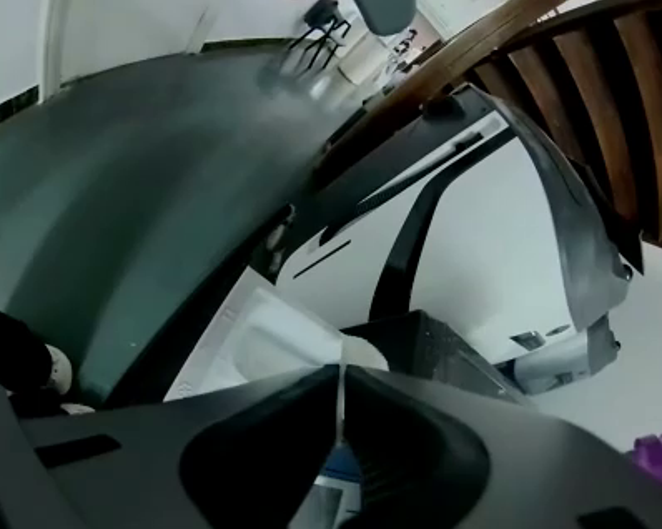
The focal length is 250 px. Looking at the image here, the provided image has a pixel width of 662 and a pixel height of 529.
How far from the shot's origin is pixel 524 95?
943 millimetres

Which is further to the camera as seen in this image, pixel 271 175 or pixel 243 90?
pixel 243 90

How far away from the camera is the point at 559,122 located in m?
0.886

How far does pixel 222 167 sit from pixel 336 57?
10.890 ft

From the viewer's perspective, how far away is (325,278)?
0.620 metres

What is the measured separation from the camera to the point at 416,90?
1.084 meters

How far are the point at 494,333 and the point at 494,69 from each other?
1.409 m

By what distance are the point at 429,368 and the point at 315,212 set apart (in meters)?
0.738

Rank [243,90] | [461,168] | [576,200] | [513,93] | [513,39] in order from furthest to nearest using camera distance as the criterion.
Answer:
[243,90], [513,93], [513,39], [461,168], [576,200]

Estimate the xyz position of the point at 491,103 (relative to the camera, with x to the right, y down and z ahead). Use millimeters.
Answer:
(348, -347, 422)

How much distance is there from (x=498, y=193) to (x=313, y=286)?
464 mm

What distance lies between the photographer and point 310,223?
2.727ft

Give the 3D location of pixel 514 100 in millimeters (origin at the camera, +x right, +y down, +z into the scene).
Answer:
(1042, -922, 1046)

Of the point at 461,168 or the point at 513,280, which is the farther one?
the point at 461,168

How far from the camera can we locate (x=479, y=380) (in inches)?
8.43

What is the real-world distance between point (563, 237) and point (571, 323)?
21.9 cm

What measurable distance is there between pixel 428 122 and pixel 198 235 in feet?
2.836

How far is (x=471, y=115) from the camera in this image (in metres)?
0.454

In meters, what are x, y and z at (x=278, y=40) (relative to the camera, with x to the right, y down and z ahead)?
(-0.626, -2.483, 2.183)

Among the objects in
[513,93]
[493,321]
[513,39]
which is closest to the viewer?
[493,321]

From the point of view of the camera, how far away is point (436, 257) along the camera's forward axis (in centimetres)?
42.8

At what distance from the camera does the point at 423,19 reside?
3.293 metres

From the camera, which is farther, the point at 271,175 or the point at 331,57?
the point at 331,57
